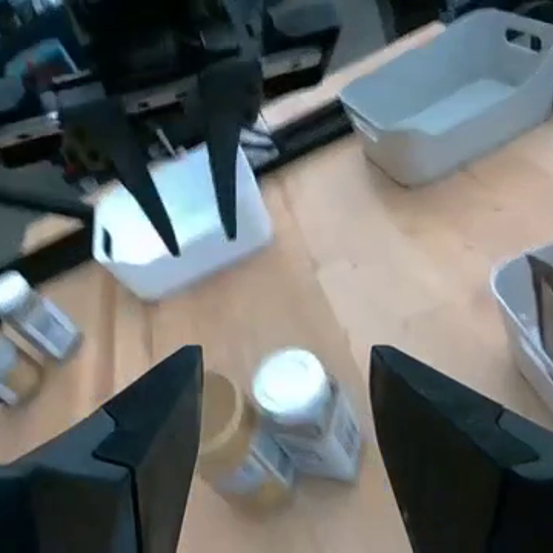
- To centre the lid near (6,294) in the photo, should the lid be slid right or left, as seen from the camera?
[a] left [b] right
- b
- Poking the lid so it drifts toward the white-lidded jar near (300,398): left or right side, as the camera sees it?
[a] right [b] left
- b
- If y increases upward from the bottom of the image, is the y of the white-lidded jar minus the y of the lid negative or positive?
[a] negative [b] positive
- a
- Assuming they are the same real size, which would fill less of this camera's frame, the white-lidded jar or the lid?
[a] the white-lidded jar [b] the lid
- b
